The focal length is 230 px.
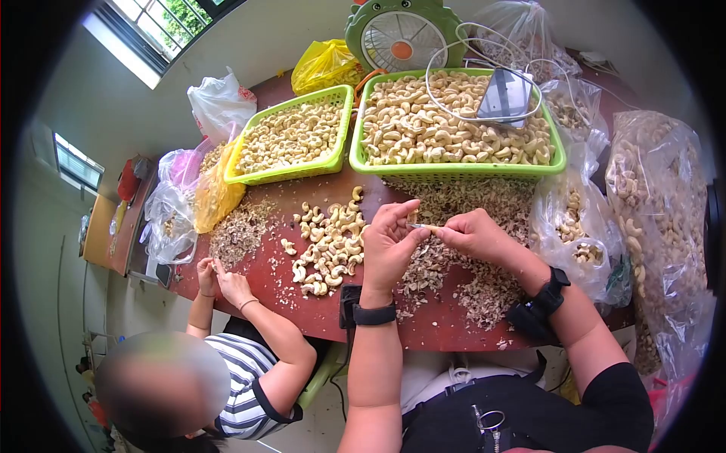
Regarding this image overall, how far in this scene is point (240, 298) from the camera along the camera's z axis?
36.8 centimetres

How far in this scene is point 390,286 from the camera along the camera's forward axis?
0.943 feet

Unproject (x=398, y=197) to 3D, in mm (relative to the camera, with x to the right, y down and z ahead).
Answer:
(53, -73, 419)

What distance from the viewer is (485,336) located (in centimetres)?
29.6

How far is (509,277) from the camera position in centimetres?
30.1

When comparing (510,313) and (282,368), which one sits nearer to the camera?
(510,313)

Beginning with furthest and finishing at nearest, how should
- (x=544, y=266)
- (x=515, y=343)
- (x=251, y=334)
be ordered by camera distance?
(x=251, y=334) > (x=515, y=343) > (x=544, y=266)

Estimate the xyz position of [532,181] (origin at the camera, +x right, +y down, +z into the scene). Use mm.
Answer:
(278, -95, 316)

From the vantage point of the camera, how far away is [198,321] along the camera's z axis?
0.436 metres

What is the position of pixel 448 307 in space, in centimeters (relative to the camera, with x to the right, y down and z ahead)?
(12.0, 10.7, 32.9)

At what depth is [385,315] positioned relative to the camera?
0.953 feet

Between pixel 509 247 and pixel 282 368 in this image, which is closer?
pixel 509 247

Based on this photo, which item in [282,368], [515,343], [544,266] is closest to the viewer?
[544,266]

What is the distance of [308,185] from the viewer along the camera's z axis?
1.601 ft

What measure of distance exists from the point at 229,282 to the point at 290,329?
147 mm

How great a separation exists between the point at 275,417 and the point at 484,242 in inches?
16.85

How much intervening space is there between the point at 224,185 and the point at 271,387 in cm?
47.8

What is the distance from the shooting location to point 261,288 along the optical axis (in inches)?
17.45

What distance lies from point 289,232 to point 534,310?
0.462 m

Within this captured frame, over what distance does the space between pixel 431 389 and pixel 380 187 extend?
1.286 feet

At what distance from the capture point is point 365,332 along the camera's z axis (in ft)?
0.950

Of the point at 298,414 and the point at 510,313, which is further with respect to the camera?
the point at 298,414

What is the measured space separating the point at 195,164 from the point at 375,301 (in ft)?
2.795
